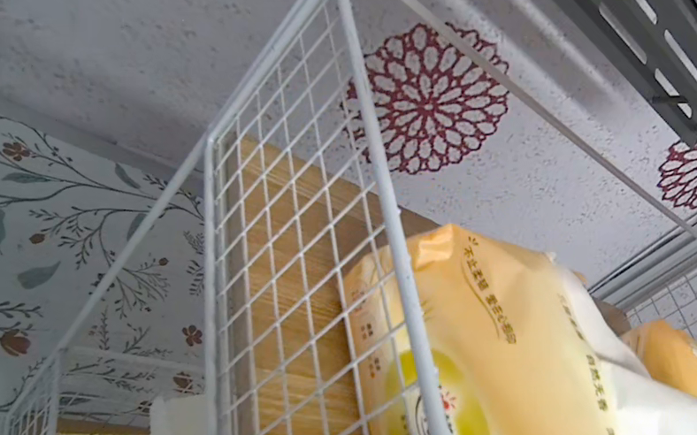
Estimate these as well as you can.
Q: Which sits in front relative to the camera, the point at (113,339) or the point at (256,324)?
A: point at (256,324)
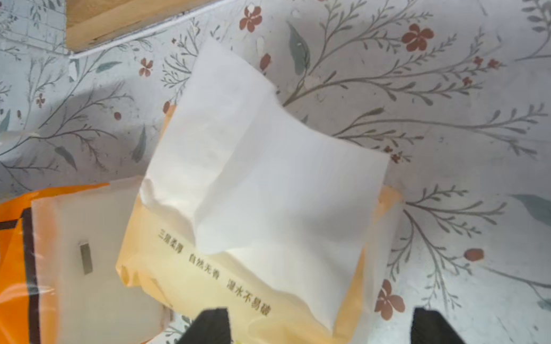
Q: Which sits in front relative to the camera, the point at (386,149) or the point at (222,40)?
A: point at (386,149)
